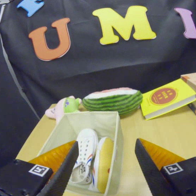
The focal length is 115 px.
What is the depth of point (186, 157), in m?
0.273
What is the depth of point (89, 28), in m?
0.558
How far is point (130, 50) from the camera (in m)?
0.644
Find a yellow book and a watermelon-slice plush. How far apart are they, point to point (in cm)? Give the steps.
Yellow book: pixel (166, 98), depth ≈ 48.6 cm
Watermelon-slice plush: pixel (113, 100), depth ≈ 48.1 cm
Offset across the image ≈ 25.4 cm
Depth offset = 48.6 - 48.1 = 0.5 cm
Straight-line distance = sqrt(offset across the image^2 + depth offset^2) = sqrt(25.4^2 + 0.5^2) = 25.4 cm
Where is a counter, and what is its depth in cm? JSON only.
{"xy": [192, 134], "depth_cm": 35.0}
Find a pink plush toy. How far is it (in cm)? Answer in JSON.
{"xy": [61, 107], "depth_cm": 51.3}
